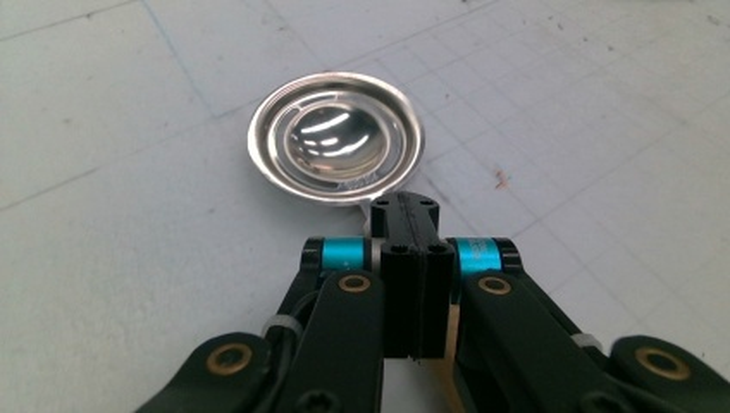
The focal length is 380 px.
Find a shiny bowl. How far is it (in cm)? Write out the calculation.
Pixel: (336, 131)
Edges: (248, 138), (422, 138)
Apparent span = 422 - 248 = 174 px
Actual span: about 7.8 cm
Distance from the camera = focal length * actual span / apparent span = 380 * 7.8 / 174 = 17.0 cm
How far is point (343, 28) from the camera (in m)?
0.22
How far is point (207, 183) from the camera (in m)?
0.16
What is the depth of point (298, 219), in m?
0.15
